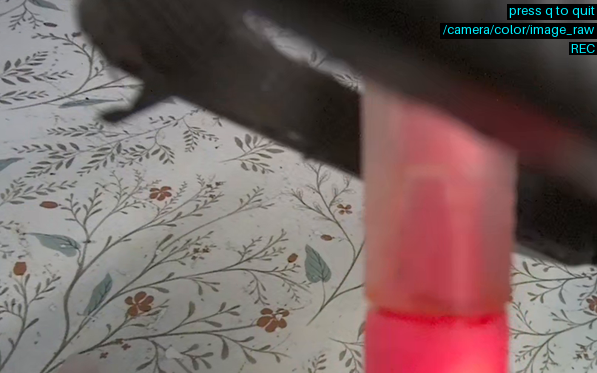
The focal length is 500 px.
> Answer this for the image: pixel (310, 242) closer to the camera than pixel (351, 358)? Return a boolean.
false
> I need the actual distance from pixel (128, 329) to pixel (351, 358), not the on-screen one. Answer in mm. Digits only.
126
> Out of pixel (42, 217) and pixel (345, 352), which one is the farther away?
pixel (42, 217)
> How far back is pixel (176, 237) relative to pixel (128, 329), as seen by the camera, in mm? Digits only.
52
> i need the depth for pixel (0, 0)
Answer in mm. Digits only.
548
